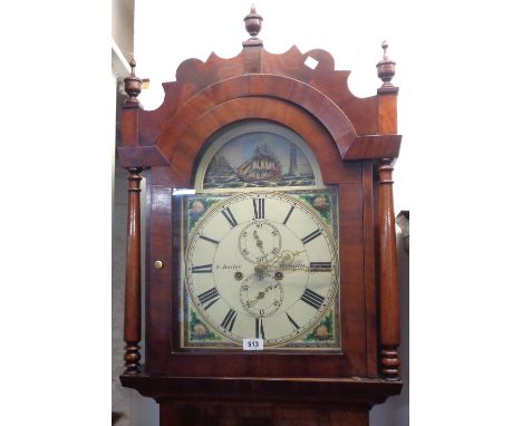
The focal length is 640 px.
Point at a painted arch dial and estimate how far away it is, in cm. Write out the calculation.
Location: (261, 268)
Endpoints: (189, 243), (336, 292)
Size in the image = sqrt((336 - 189)**2 + (292 - 243)**2) = 155 px
Actual size ~ 32.2 cm
Distance = focal length * actual size / size in the image = 640 * 32.2 / 155 = 133.0 cm
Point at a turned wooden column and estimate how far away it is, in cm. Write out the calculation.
Location: (388, 277)
Endpoints: (386, 158), (390, 379)
Size in the image = sqrt((390 - 386)**2 + (379 - 158)**2) = 221 px
Actual size ~ 44.0 cm
Distance = focal length * actual size / size in the image = 640 * 44.0 / 221 = 127.4 cm
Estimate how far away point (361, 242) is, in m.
1.299
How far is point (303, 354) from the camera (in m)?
1.297
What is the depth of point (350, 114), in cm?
131.6
